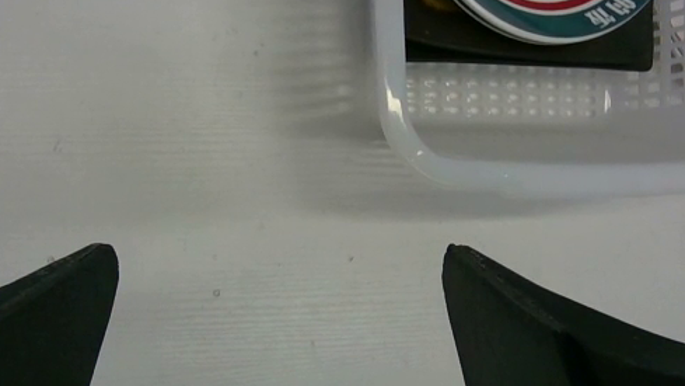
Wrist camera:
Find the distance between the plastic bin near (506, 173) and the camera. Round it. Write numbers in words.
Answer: ten inches
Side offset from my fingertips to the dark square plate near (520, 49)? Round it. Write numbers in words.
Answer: right five inches
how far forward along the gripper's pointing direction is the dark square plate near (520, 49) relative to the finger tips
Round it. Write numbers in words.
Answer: eight inches
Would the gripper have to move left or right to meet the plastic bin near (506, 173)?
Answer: right
